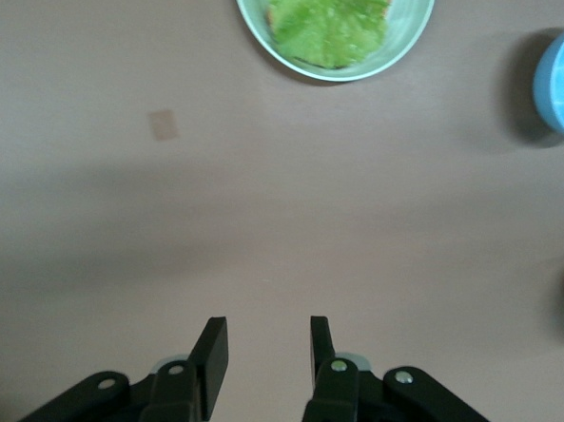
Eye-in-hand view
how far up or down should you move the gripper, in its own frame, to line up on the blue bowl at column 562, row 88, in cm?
up: 16.4 centimetres

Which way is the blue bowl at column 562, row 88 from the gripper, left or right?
right

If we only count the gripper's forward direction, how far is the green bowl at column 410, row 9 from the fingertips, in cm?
22.9 centimetres

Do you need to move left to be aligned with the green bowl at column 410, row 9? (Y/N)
N

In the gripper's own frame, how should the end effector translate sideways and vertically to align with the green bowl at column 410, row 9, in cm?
right: 13.0 centimetres / up: 23.5 centimetres

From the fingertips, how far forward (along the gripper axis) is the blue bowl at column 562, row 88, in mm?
268 millimetres

